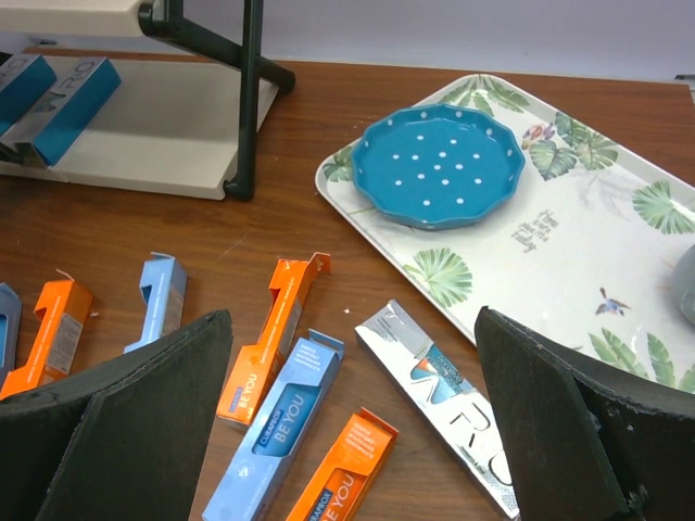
I need the depth offset of the spot at pixel 415,47 relative to the spot at pixel 310,292, please.
(A) 19.8 cm
(B) 10.4 cm
=> A
Ranking the spot at pixel 519,448 and the spot at pixel 91,32 by distance from the camera, which comes out farther?
(A) the spot at pixel 519,448
(B) the spot at pixel 91,32
=> B
Can you tell how far the spot at pixel 286,232 is from the camera?
(A) 95.3 cm
(B) 184.5 cm
(C) 356.9 cm
(D) 49.3 cm
=> D
I want to know how far the spot at pixel 210,258 is from the camera.
(A) 13.4 cm
(B) 20.5 cm
(C) 31.5 cm
(D) 48.4 cm
=> D
Report the depth value at the spot at pixel 532,472.
(A) 2.3 cm
(B) 3.7 cm
(C) 10.2 cm
(D) 6.2 cm
=> C
I want to know how far the spot at pixel 519,448 is from the spot at pixel 286,232.
(A) 41.2 cm
(B) 13.3 cm
(C) 72.4 cm
(D) 23.4 cm
=> A
Give an estimate of the distance between the spot at pixel 91,32 and the spot at pixel 415,47.
(A) 45.0 cm
(B) 9.7 cm
(C) 20.9 cm
(D) 96.6 cm
=> A
